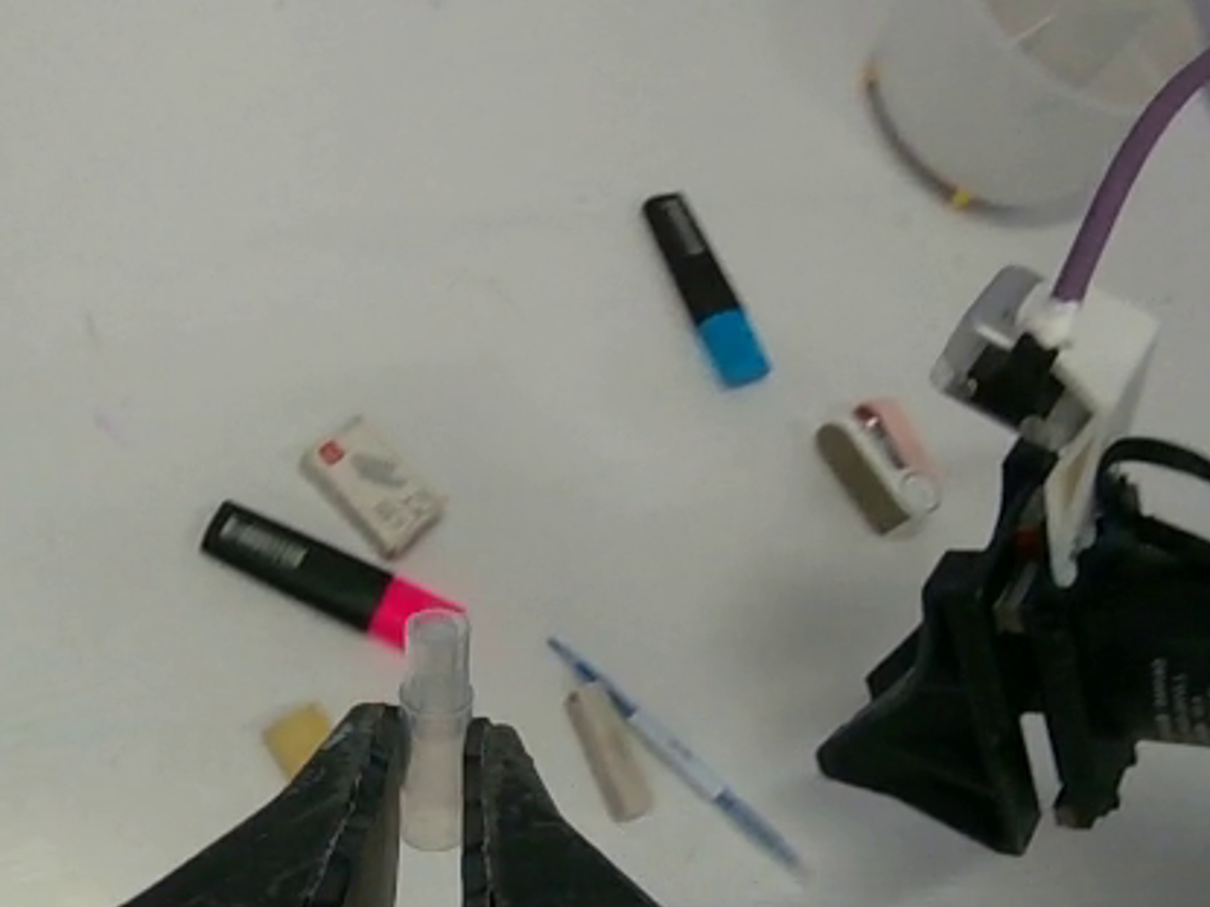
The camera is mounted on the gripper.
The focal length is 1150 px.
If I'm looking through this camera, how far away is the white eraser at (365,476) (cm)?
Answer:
~46.1 centimeters.
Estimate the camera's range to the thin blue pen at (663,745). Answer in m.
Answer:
~0.472 meters.
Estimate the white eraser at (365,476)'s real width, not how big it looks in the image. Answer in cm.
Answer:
~3.2 centimeters.
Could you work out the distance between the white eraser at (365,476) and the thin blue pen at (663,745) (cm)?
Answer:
~16.3 centimeters.
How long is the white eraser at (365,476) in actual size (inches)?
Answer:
~2.2 inches.
